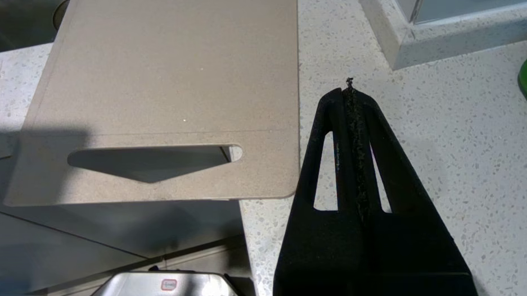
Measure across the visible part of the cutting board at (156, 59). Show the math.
True span ~ 25.5 cm
Edge pixels: (47, 61), (297, 57)
Span in pixels = sqrt((297 - 47)**2 + (61 - 57)**2) = 250 px
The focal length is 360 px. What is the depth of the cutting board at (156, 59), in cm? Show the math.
Depth = focal length * true span / span in pixels = 360 * 25.5 / 250 = 36.7 cm
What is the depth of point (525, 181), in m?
0.303
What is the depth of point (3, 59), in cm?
37.5
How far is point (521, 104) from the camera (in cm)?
34.1
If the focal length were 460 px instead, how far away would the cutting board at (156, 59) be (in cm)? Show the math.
Depth = focal length * true span / span in pixels = 460 * 25.5 / 250 = 46.9 cm
